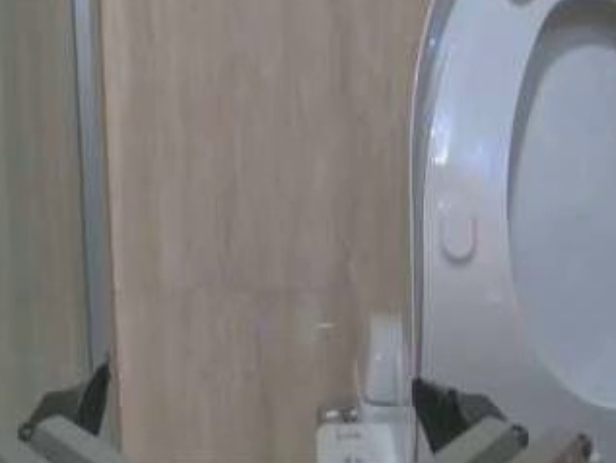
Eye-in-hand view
Give me the range from the camera to the spot at column 51, row 154.
80 cm

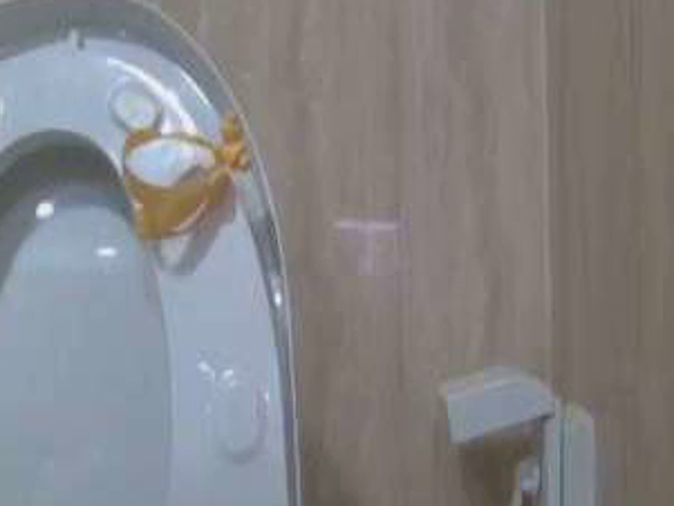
Give me the range from the camera to the spot at column 242, row 251.
56 cm

